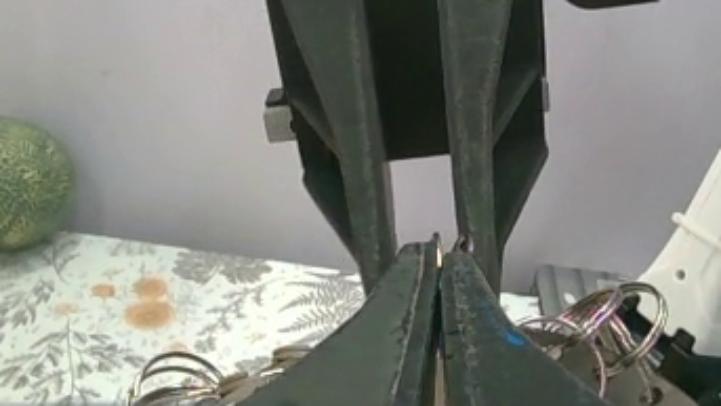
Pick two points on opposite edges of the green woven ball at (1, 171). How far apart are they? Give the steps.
Actual size ~ 11.8 cm
Endpoints: (1, 116), (1, 251)
Size in pixels = 251 - 116 = 135 px
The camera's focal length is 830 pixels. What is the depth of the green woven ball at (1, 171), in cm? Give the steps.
Depth = focal length * actual size / size in pixels = 830 * 11.8 / 135 = 72.5 cm
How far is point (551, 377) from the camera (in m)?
0.086
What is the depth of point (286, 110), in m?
0.224
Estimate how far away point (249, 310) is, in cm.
72.5
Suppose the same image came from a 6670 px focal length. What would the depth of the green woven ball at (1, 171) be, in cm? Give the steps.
Depth = focal length * actual size / size in pixels = 6670 * 11.8 / 135 = 583.0 cm
